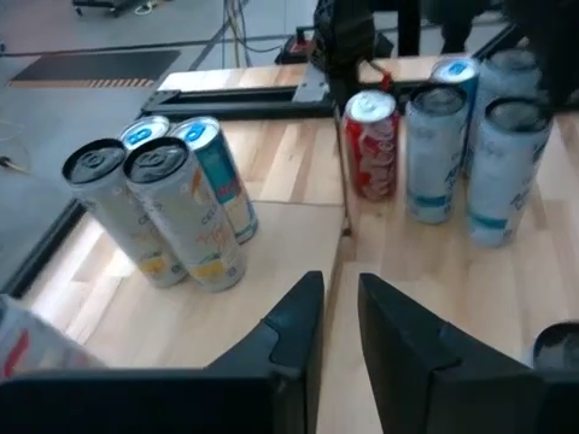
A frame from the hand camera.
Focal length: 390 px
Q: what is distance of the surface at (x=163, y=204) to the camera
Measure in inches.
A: Roughly 12.0 in
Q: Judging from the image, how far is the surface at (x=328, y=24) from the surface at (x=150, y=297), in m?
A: Roughly 0.404 m
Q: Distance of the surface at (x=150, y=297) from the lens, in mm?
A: Roughly 415 mm
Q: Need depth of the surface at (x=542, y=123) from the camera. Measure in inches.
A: Roughly 12.3 in
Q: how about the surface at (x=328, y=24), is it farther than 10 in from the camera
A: Yes
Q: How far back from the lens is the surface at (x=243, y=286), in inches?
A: Roughly 15.8 in
